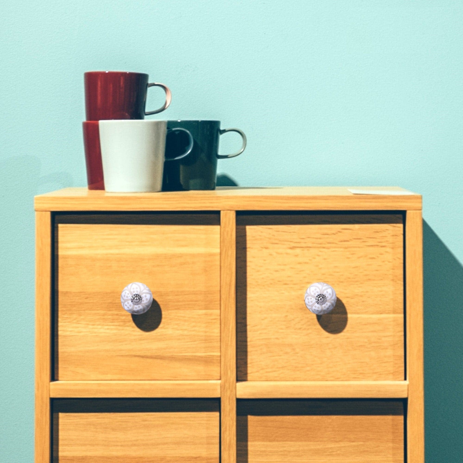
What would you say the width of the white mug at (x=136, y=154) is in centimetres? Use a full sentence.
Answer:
In reality, the white mug at (x=136, y=154) is 12 cm wide.
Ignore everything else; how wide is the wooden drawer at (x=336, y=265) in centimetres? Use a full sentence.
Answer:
The wooden drawer at (x=336, y=265) is roughly 23 cm across.
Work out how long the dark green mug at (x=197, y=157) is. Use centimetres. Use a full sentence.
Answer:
Lengthwise, the dark green mug at (x=197, y=157) comes in at around 11 cm.
